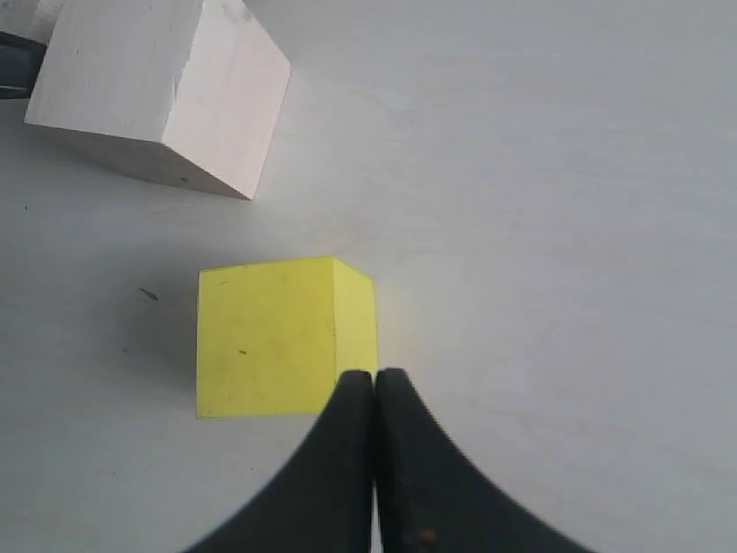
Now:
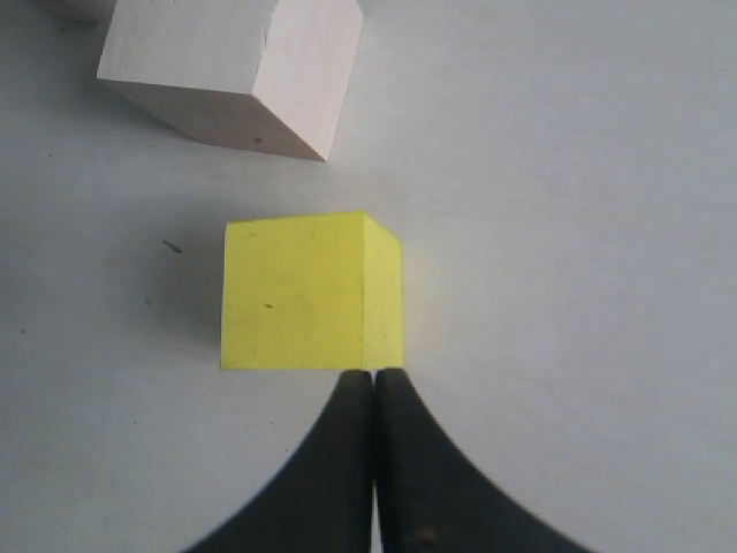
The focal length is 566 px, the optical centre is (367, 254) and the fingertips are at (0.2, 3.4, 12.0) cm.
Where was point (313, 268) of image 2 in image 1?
[285, 313]
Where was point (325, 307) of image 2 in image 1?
[298, 351]
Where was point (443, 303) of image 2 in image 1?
[417, 341]
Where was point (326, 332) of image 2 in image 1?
[299, 376]
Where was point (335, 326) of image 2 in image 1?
[308, 370]
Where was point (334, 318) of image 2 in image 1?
[307, 362]
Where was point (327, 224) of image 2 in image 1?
[298, 269]
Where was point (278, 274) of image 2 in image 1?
[250, 321]
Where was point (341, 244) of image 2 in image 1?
[312, 289]
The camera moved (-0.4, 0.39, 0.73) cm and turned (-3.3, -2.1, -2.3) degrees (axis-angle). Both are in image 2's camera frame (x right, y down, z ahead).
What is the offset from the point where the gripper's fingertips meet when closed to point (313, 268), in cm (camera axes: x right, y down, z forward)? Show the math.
Match in image 1: (285, 313)
Lens distortion: small
Without the rotation = (285, 313) rotated by (3.3, 2.1, 2.3) degrees = (305, 277)
Parallax in y = 277 - 268 = 9 px, too small to triangulate
Depth ≈ 21.9 cm
Right of the camera = (x - centre x) × depth / focal length = (313 - 367) × 21.9 / 566 = -2.1 cm
Down from the camera = (y - centre y) × depth / focal length = (268 - 254) × 21.9 / 566 = 0.5 cm
Offset = (right, down, depth) - fingertips = (-2.1, 0.5, 21.9) - (0.2, 3.4, 12.0) = (-2.3, -2.9, 9.9) cm
Between the fingers? no
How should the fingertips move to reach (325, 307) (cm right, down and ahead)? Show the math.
Match in image 1: (298, 351)
Lens distortion: small
Without the rotation = (298, 351) rotated by (3.3, 2.1, 2.3) degrees = (316, 315)
Parallax in x = 316 - 325 = -9 px, too small to triangulate
Depth ≈ 21.5 cm
Right of the camera = (x - centre x) × depth / focal length = (325 - 367) × 21.5 / 566 = -1.6 cm
Down from the camera = (y - centre y) × depth / focal length = (307 - 254) × 21.5 / 566 = 2.0 cm
Offset = (right, down, depth) - fingertips = (-1.6, 2.0, 21.5) - (0.2, 3.4, 12.0) = (-1.8, -1.4, 9.5) cm
Between the fingers? no
